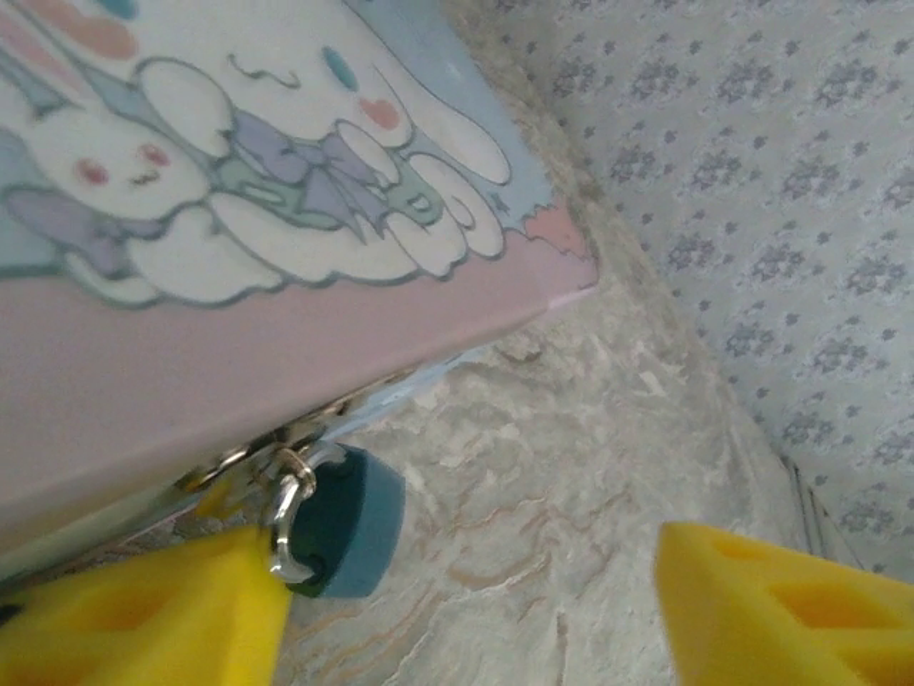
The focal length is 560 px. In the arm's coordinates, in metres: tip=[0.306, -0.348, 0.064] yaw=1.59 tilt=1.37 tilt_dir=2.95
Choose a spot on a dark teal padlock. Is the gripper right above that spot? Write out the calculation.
Dark teal padlock: at (344, 535)
Going straight down, the gripper lands at: (306, 630)
Offset right in the image ≈ -0.022 m (as if seen from straight overhead; perspective puts the point's pixel right of the landing spot)
Offset up in the image ≈ -0.005 m (as if seen from straight overhead; perspective puts the point's pixel above the landing spot)
Image right, in the arm's axes = (cos(yaw), sin(yaw)) = (cos(1.59), sin(1.59)) = (-0.019, 1.000)
Image up, in the arm's axes = (-sin(yaw), cos(yaw)) = (-1.000, -0.019)
Move = offset right · image right + offset up · image up = -0.022 · (-0.019, 1.000) + (-0.005) · (-1.000, -0.019) = (0.005, -0.022) m
Goal = tip + move = (0.306, -0.348) + (0.005, -0.022) = (0.311, -0.370) m
Distance to move = √(0.005² + (-0.022)²) = 0.023 m
Lined up (within 0.02 m)? 0.023 ≥ 0.02, so no
